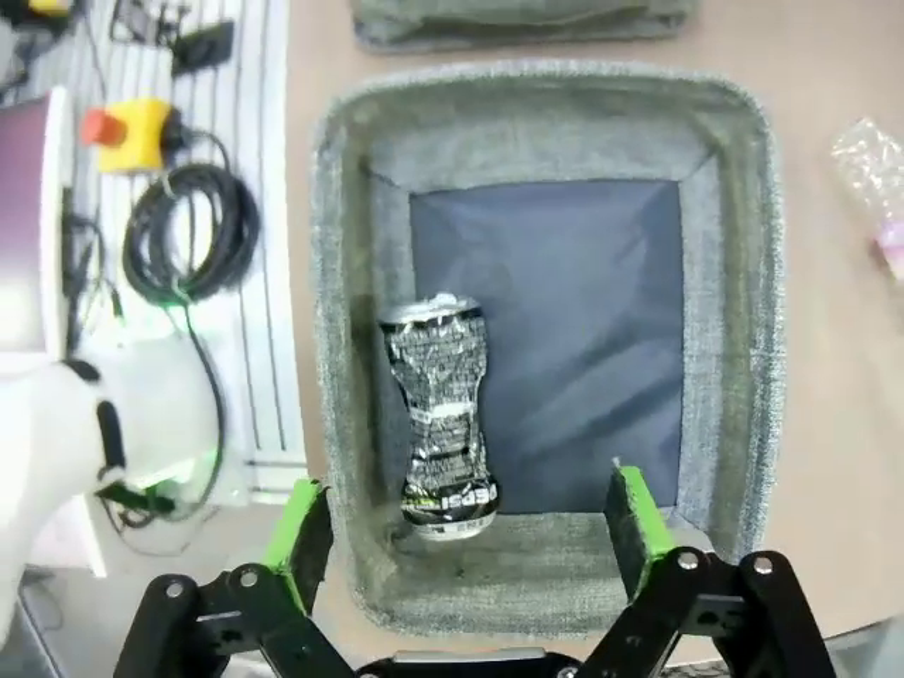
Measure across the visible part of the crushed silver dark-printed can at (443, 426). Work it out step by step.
Physical size ≈ 13.4 cm
Edges: (429, 298), (457, 538)
Apparent size = √((457 − 429)² + (538 − 298)²) = 242 px
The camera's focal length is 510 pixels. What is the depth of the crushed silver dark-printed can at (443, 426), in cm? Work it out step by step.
Distance from the camera = focal length × physical size ÷ apparent size = 510 × 13.4 ÷ 242 = 28.2 cm
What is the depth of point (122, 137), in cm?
41.5
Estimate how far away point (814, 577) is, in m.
0.297
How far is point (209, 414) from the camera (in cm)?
47.1
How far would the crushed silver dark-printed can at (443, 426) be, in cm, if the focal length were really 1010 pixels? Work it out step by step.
Distance from the camera = focal length × physical size ÷ apparent size = 1010 × 13.4 ÷ 242 = 55.9 cm
